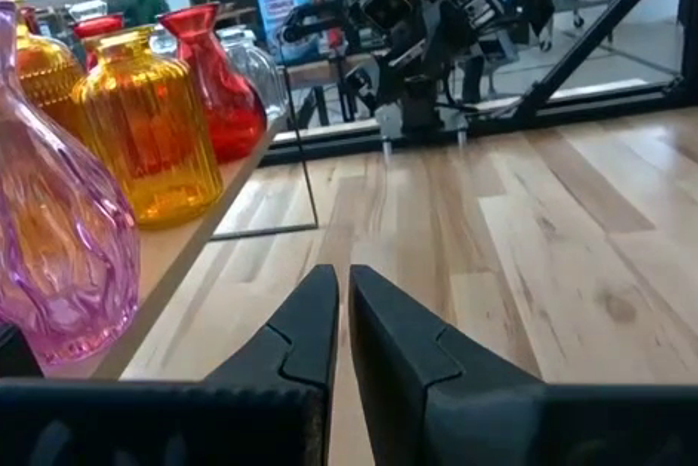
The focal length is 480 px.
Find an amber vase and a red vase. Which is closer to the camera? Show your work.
Amber vase: pixel (145, 137), depth ≈ 22.8 cm
Red vase: pixel (234, 112), depth ≈ 33.3 cm
Depths: 22.8 < 33.3
Answer: amber vase
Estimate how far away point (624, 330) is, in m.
0.31
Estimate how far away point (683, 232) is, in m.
0.40
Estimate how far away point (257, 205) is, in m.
0.64
